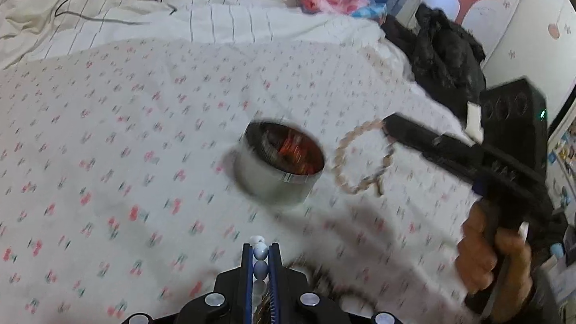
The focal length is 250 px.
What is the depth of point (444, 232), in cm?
29.3
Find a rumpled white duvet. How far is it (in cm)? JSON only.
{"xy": [119, 22], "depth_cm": 42.3}
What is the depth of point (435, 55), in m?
0.64
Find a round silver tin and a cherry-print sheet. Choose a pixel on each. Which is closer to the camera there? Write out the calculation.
Round silver tin: at (278, 169), depth ~ 24.3 cm
Cherry-print sheet: at (79, 169), depth ~ 21.2 cm
Compare the depths: 21.2 < 24.3
Closer: cherry-print sheet
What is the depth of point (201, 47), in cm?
45.0
